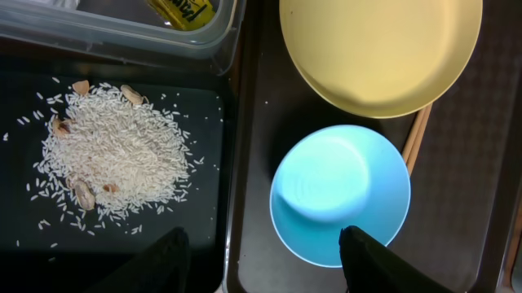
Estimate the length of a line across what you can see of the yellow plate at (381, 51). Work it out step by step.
True span ≈ 16.2 cm
Edge pixels: (292, 59), (468, 59)
Span in pixels = 468 − 292 = 176 px
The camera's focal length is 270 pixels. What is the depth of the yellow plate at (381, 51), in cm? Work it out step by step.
Depth = focal length × true span / span in pixels = 270 × 16.2 / 176 = 24.9 cm
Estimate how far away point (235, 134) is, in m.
0.242
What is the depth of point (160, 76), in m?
0.221
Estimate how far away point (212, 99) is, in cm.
23.7
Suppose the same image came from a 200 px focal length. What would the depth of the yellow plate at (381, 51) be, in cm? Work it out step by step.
Depth = focal length × true span / span in pixels = 200 × 16.2 / 176 = 18.4 cm
